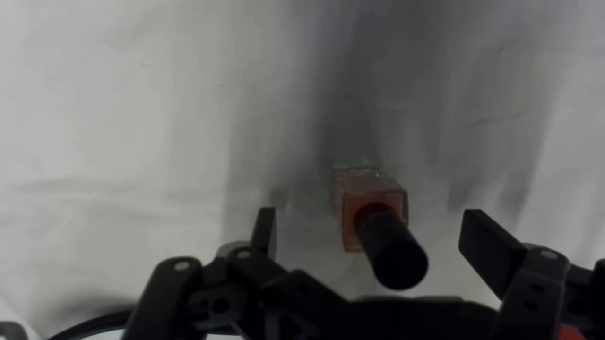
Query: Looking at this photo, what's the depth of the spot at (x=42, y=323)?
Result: 7.8in
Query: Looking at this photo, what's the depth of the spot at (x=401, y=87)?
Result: 6.8in
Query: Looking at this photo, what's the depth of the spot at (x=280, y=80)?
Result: 6.8in
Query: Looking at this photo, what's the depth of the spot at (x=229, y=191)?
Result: 7.2in
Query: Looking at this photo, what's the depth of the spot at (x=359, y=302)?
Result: 3.6in
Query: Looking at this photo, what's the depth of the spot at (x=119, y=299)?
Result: 7.7in
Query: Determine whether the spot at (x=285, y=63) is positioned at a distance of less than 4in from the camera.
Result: Nope
